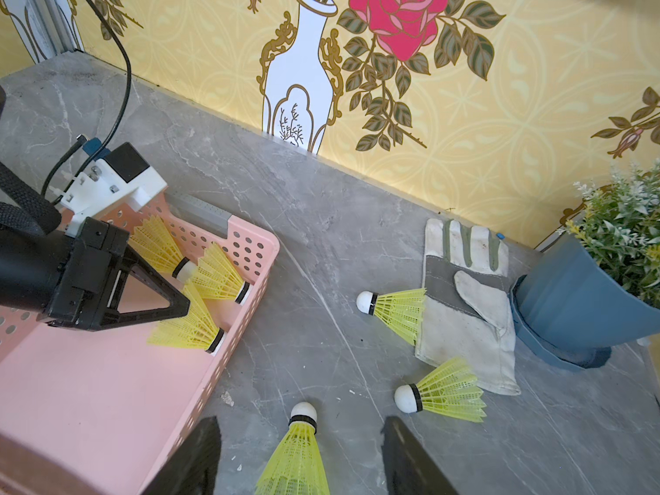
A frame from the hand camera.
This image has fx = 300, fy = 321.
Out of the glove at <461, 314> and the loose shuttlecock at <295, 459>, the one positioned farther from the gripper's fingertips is the glove.
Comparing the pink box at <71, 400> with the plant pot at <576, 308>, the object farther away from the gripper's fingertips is the plant pot.
